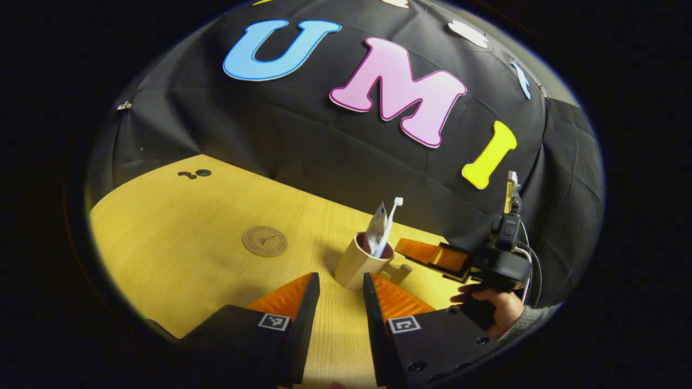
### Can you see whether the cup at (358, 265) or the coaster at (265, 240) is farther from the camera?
the coaster

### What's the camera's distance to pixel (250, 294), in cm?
approximately 18.6 cm

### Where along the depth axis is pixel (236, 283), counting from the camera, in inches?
approximately 7.5 in

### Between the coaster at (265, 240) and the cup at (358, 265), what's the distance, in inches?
approximately 7.4 in

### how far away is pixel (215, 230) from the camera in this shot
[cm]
approximately 26.0 cm

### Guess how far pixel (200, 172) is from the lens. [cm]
approximately 38.5 cm

